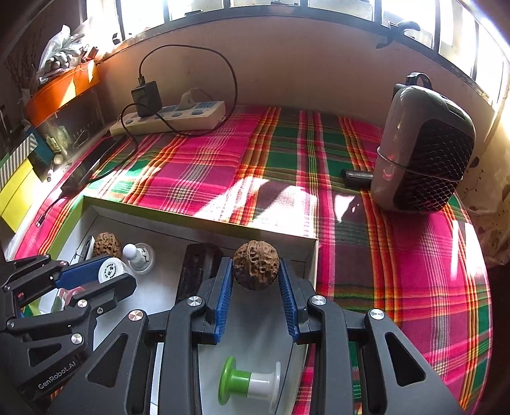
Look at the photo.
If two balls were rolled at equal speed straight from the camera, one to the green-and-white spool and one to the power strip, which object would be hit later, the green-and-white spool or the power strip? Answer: The power strip
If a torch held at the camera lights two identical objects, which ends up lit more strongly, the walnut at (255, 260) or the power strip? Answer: The walnut
